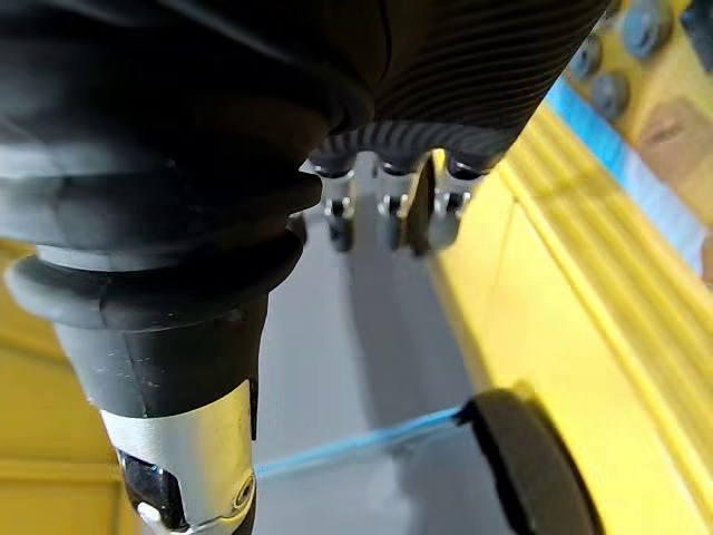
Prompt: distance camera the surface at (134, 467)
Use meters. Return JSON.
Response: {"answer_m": 0.09}

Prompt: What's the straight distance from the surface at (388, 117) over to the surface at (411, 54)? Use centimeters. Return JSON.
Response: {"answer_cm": 2}

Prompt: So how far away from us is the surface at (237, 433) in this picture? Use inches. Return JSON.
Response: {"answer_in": 4}

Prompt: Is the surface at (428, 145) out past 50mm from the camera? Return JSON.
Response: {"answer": true}

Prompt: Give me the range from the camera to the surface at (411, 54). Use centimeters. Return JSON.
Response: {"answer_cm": 6}

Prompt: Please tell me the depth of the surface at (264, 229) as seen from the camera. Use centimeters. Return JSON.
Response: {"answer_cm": 6}

